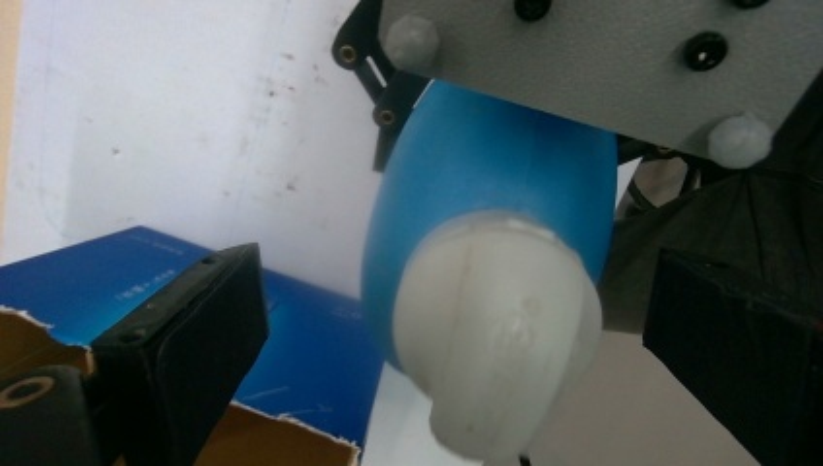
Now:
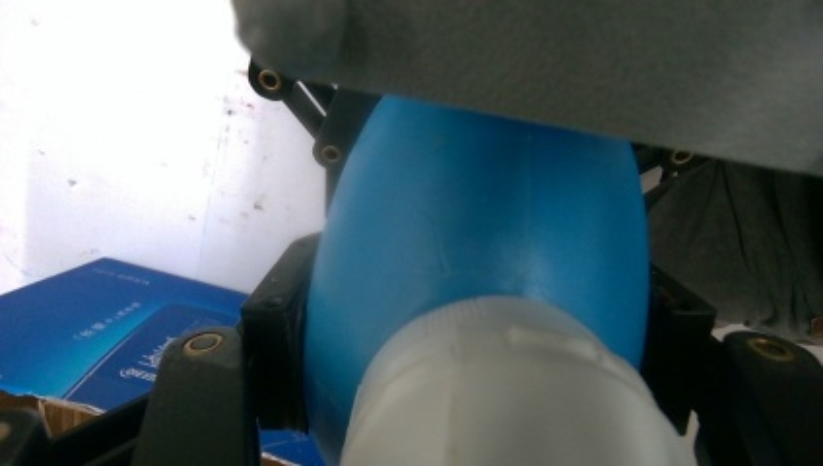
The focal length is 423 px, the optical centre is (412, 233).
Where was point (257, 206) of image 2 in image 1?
[290, 187]
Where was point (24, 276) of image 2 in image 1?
[63, 238]
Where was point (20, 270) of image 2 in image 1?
[59, 232]
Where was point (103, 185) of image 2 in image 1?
[144, 156]
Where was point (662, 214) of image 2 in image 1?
[683, 225]
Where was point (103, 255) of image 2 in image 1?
[139, 223]
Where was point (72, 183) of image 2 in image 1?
[115, 152]
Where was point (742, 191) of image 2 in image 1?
[766, 207]
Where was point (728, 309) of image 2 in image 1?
hidden
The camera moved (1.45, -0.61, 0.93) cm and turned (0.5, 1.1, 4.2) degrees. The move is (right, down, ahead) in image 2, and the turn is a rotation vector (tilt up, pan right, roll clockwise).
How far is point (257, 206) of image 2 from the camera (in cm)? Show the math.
Same point in image 1: (290, 187)
Lens distortion: small
Without the rotation = (290, 187) rotated by (-0.5, -1.1, -4.2) degrees = (278, 200)
Parallax in x = 278 − 257 = 21 px
Pixels from centre = 278 − 412 = -134 px
Depth = (focal length × move right − pixels from centre × move ahead) ÷ parallax = (423 × 1.45 − (-134) × 0.93) ÷ 21 = (613.35 − (-124.62)) ÷ 21 = 737.97 ÷ 21 = 35.1 cm
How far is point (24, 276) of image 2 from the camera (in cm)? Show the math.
Same point in image 1: (63, 238)
Lens distortion: small
Without the rotation = (63, 238) rotated by (-0.5, -1.1, -4.2) degrees = (50, 268)
Parallax in x = 50 − 24 = 26 px
Pixels from centre = 50 − 412 = -362 px
Depth = (focal length × move right − pixels from centre × move ahead) ÷ parallax = (423 × 1.45 − (-362) × 0.93) ÷ 26 = (613.35 − (-336.66)) ÷ 26 = 950.01 ÷ 26 = 36.5 cm
